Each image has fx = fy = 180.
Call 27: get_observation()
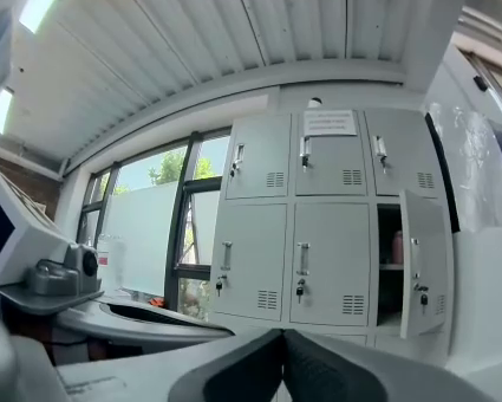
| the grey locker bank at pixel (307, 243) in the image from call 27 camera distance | 58.0 centimeters |
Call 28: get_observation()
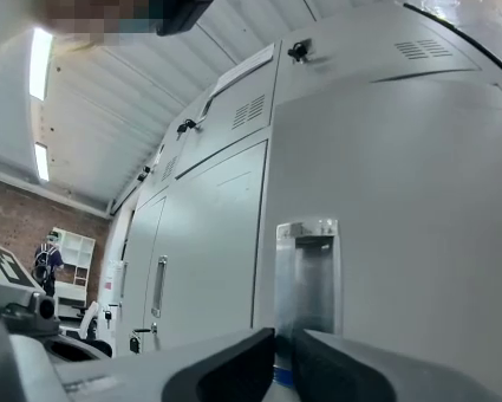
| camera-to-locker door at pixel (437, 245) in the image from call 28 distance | 7.6 centimeters |
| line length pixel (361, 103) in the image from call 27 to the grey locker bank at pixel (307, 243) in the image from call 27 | 136.5 centimeters |
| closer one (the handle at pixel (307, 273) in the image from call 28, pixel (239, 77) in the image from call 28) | The handle at pixel (307, 273) in the image from call 28 |
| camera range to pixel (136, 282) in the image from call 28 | 38.4 centimeters |
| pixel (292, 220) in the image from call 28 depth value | 16.3 centimeters |
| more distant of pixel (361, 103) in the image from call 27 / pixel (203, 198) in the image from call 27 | Pixel (203, 198) in the image from call 27 |
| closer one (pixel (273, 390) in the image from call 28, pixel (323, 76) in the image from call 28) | Pixel (273, 390) in the image from call 28 |
